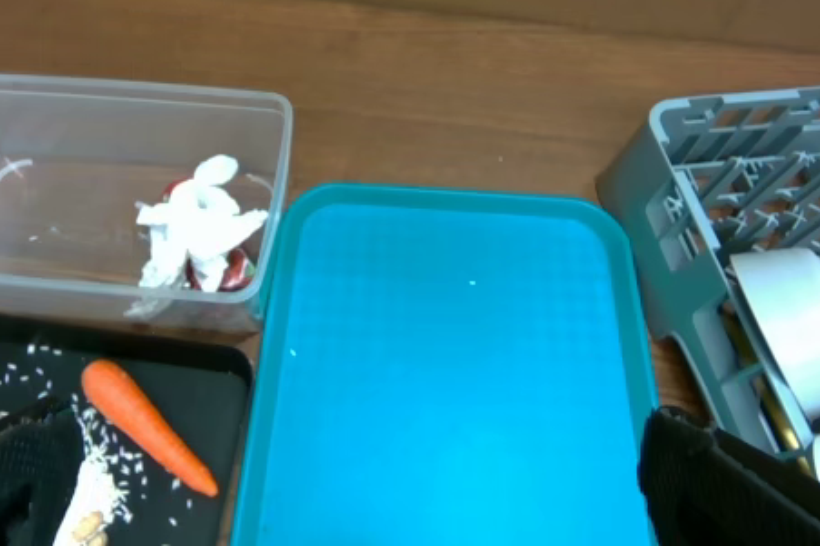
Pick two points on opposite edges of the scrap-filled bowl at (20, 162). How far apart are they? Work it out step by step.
Real size ~ 19.7 cm
Opposite edges: (46, 315), (66, 78)
Apparent size = sqrt((66 - 46)**2 + (315 - 78)**2) = 238 px
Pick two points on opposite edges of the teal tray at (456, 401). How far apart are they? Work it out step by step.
Real size ~ 30.4 cm
Opposite edges: (260, 365), (650, 365)
Apparent size = 650 - 260 = 390 px
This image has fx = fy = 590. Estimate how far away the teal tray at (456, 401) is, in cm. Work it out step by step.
Distance from the camera = focal length * real size / apparent size = 590 * 30.4 / 390 = 46.0 cm
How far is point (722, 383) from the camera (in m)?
0.411
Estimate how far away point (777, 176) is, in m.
0.529
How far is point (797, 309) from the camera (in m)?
0.362
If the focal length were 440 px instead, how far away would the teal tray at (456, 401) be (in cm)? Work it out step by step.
Distance from the camera = focal length * real size / apparent size = 440 * 30.4 / 390 = 34.3 cm
